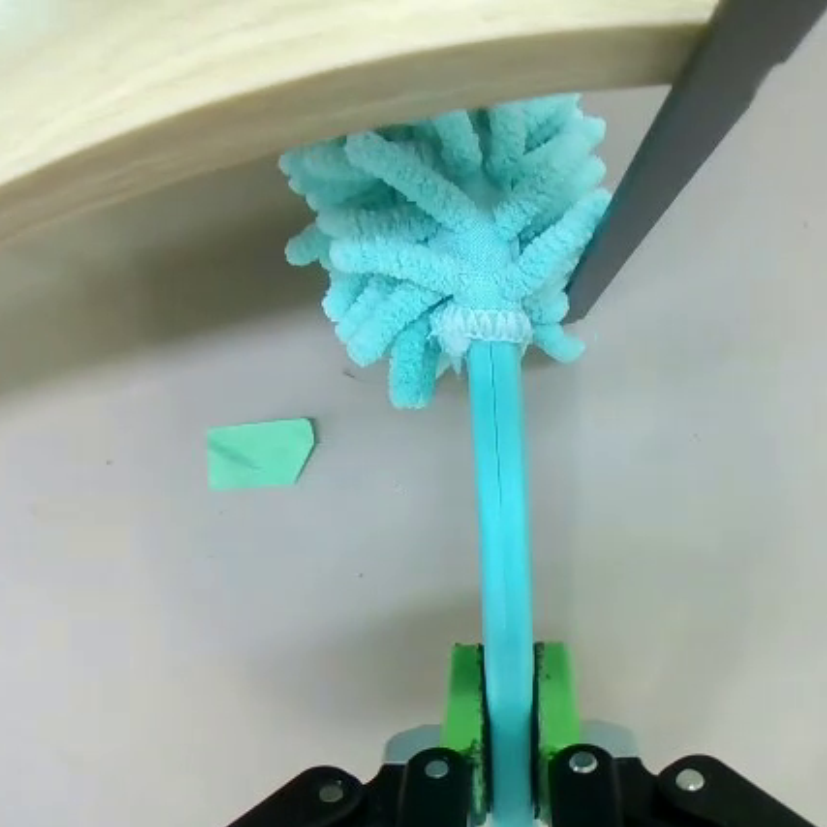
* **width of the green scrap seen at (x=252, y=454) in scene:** 0.021 m
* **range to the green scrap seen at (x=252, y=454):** 0.221 m
